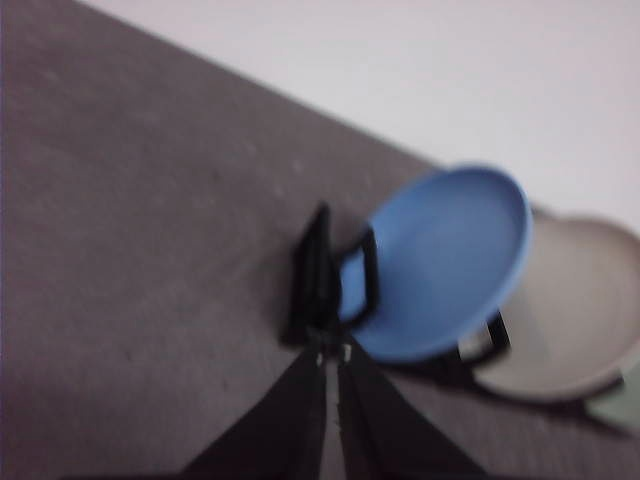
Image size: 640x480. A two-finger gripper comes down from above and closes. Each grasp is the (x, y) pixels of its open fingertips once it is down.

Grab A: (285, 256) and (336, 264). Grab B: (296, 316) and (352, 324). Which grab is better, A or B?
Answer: A

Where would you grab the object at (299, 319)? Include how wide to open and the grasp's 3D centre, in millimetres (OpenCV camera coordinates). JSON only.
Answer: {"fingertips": [[279, 257], [341, 270]], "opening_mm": 62, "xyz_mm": [-20, 23, 416]}

